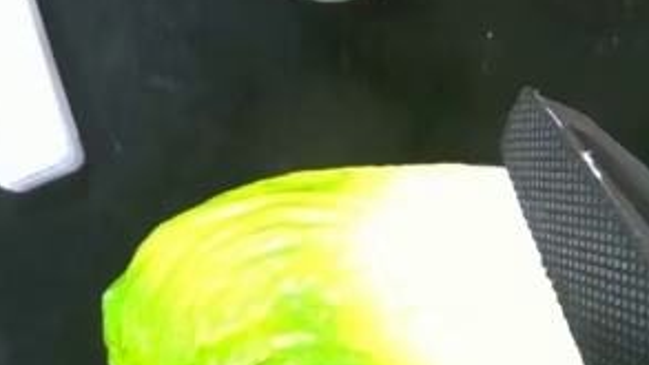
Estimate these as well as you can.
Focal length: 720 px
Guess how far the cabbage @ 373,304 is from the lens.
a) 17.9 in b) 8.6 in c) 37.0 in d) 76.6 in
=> b
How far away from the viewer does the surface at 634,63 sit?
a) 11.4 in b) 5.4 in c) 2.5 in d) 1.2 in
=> a
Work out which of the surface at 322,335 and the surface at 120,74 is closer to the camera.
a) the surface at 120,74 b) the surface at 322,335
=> b
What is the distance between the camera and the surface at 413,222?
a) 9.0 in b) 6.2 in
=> a
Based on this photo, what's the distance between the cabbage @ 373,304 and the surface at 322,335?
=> 0.7 in.
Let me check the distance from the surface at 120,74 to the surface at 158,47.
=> 0.8 in.
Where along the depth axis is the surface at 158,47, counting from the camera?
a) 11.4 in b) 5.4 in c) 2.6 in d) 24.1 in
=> a
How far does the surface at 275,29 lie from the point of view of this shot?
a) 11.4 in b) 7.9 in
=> a
